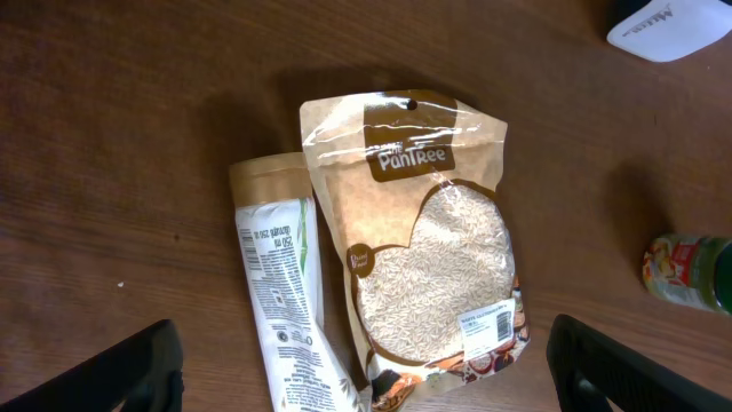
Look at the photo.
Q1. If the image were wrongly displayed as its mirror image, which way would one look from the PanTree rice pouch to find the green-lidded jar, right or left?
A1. left

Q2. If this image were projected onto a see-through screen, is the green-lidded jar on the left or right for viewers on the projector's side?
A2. right

